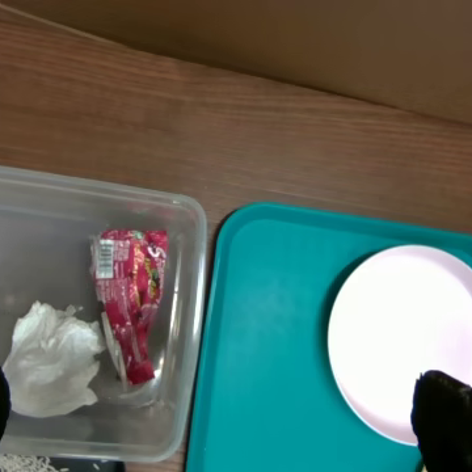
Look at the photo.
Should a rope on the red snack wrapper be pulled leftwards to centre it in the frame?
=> no
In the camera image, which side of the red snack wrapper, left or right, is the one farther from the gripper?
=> left
